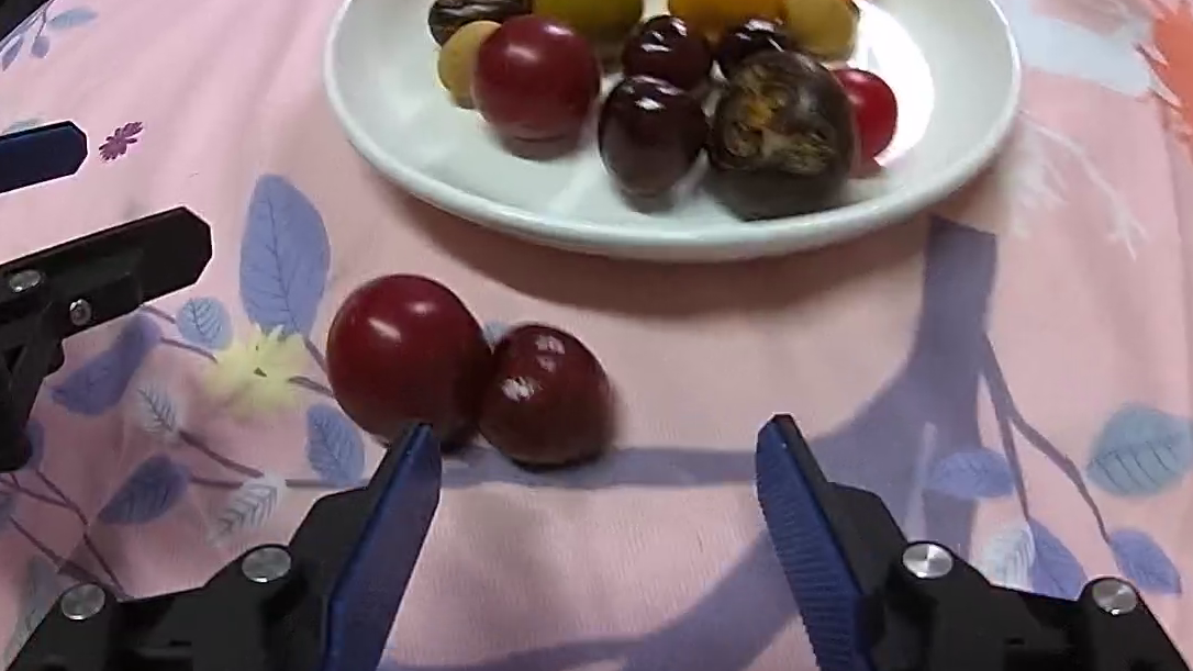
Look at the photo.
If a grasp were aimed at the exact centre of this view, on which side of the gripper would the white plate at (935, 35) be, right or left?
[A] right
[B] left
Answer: A
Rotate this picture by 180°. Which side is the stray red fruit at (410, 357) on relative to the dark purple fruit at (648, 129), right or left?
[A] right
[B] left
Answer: A
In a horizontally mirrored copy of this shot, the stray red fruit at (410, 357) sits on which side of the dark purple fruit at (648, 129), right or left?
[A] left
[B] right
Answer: B
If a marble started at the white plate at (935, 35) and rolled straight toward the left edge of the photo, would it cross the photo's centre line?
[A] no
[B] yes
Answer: B
